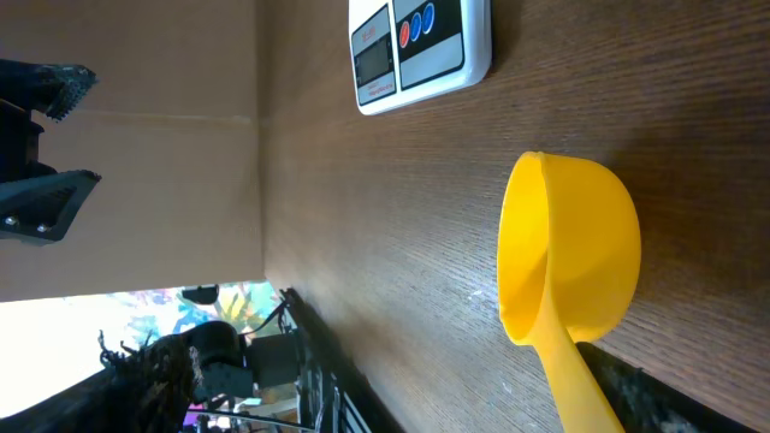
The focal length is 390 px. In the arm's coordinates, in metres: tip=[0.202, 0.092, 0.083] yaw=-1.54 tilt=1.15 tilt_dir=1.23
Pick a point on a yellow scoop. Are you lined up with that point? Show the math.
Yellow scoop: pixel (570, 242)
Where the gripper would land, going straight down: (629, 305)
Gap right in the picture ≈ 0.008 m (as if seen from straight overhead; perspective puts the point's pixel left of the landing spot)
Gap up in the picture ≈ 0.027 m
Picture right, in the arm's axes = (cos(yaw), sin(yaw)) = (cos(-1.54), sin(-1.54)) = (0.031, -1.000)
Picture up, in the arm's axes = (-sin(yaw), cos(yaw)) = (1.000, 0.031)
Move = gap right * picture right + gap up * picture up = 0.008 * (0.031, -1.000) + 0.027 * (1.000, 0.031) = (0.027, -0.007) m
New position = tip + move = (0.202, 0.092) + (0.027, -0.007) = (0.229, 0.085) m
Length of the move = sqrt(0.027^2 + (-0.007)^2) = 0.028 m
Lined up (within 0.02 m)? 0.028 >= 0.02, so no
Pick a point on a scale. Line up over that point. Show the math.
Scale: pixel (421, 41)
Where the gripper would land, going straight down: (629, 305)
Gap right in the picture ≈ -0.114 m
Gap up in the picture ≈ 0.123 m
Picture right, in the arm's axes = (cos(yaw), sin(yaw)) = (cos(-1.54), sin(-1.54)) = (0.031, -1.000)
Picture up, in the arm's axes = (-sin(yaw), cos(yaw)) = (1.000, 0.031)
Move = gap right * picture right + gap up * picture up = -0.114 * (0.031, -1.000) + 0.123 * (1.000, 0.031) = (0.119, 0.118) m
New position = tip + move = (0.202, 0.092) + (0.119, 0.118) = (0.321, 0.210) m
Length of the move = sqrt(0.119^2 + 0.118^2) = 0.168 m
Lined up to begin with (within 0.02 m)? 0.168 >= 0.02, so no
